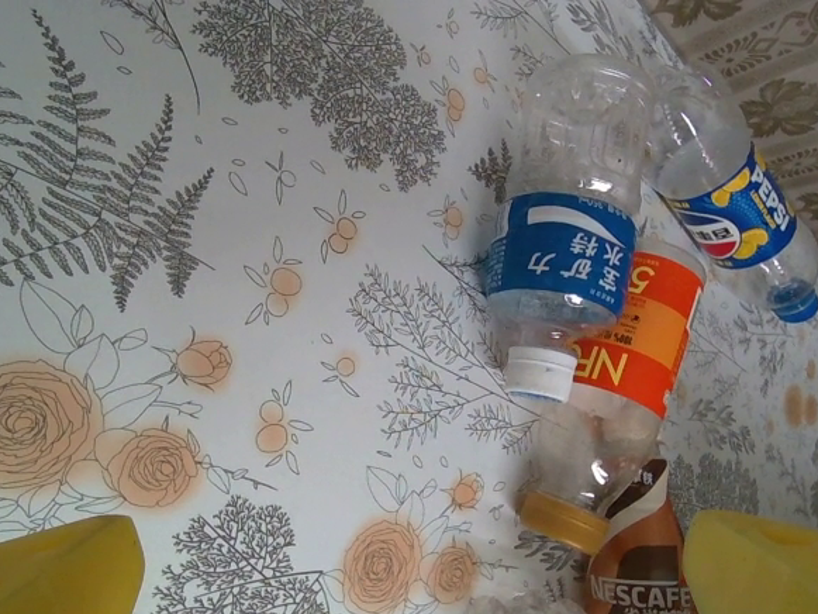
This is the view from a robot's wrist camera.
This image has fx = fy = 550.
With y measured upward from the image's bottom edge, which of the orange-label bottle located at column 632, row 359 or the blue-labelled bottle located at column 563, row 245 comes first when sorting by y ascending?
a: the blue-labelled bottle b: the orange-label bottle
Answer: b
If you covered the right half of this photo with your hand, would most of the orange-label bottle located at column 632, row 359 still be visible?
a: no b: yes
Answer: a
